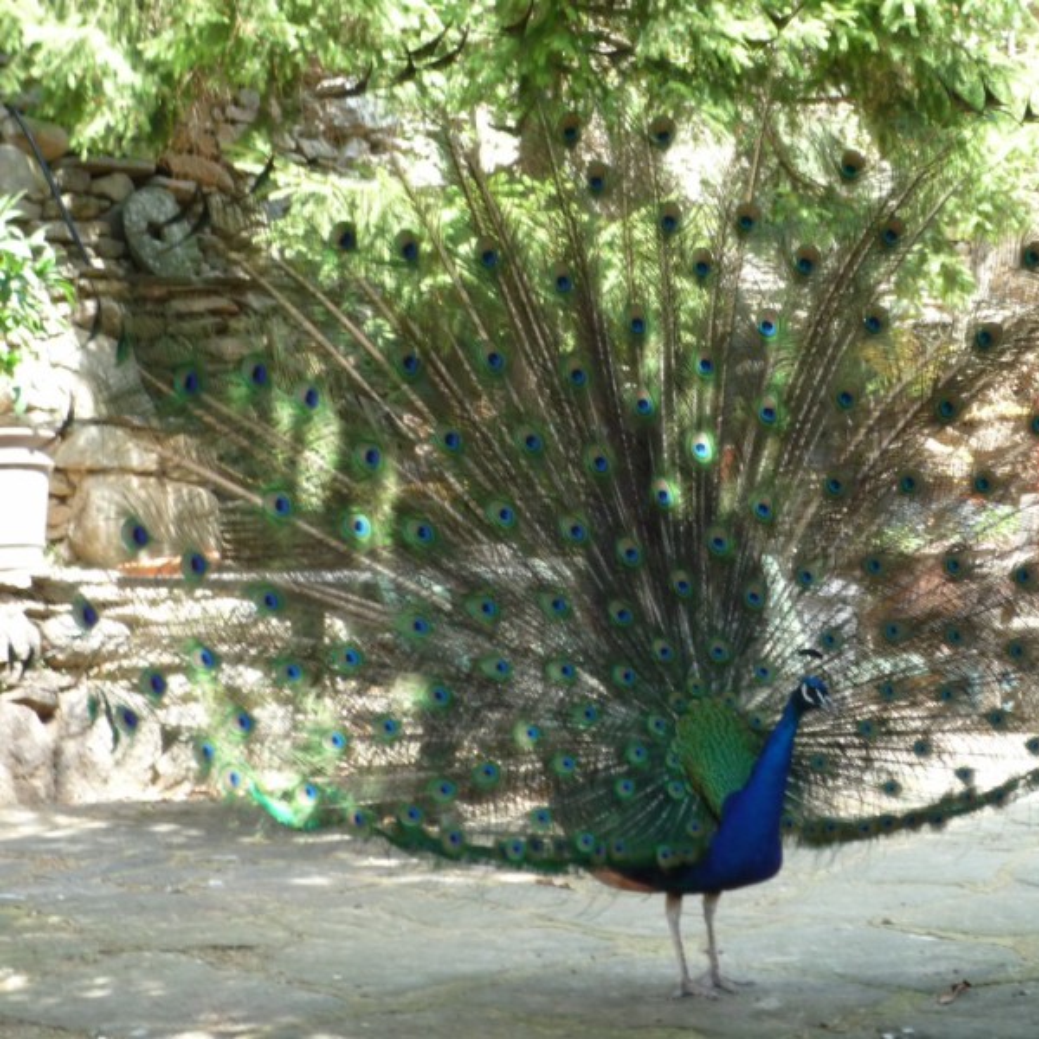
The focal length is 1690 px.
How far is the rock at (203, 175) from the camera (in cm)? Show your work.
Edge pixels: (159, 158), (240, 184)
Real span ≈ 39.2 cm
Span in the image = √((240 - 159)² + (184 - 158)²) = 85 px
Distance = focal length · real span / span in the image = 1690 · 39.2 / 85 = 779.4 cm
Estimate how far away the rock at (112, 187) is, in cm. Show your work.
Edge pixels: (90, 187), (134, 187)
Real span ≈ 24.7 cm
Span in the image = 134 - 90 = 44 px
Distance = focal length · real span / span in the image = 1690 · 24.7 / 44 = 948.7 cm
